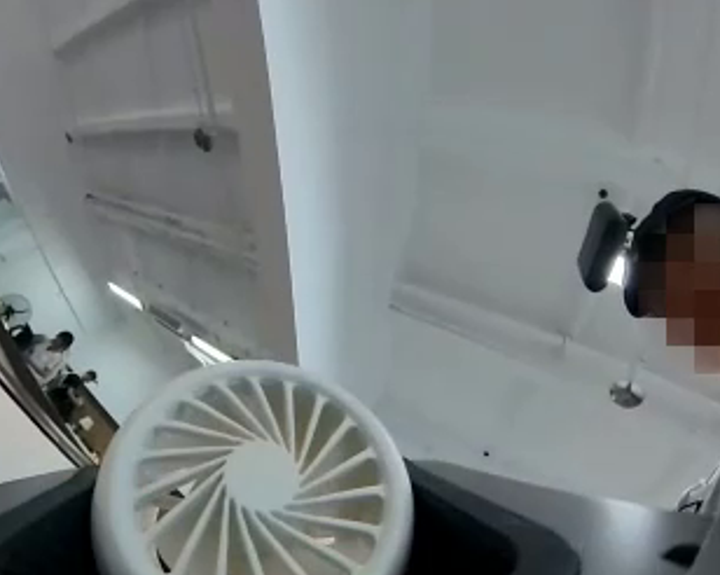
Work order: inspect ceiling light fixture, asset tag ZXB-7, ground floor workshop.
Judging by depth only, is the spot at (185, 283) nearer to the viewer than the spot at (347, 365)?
nope
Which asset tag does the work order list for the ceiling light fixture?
The ceiling light fixture is listed under asset tag ZXB-7.
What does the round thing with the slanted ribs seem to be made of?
White plastic
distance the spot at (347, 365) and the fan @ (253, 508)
2.75 m
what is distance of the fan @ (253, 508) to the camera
0.07 m
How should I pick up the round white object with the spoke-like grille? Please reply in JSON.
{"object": "round white object with a spoke-like grille", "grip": "hold it by the outer rim", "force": "gentle", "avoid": "pressing on the thin ribs"}
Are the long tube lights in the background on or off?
They are on
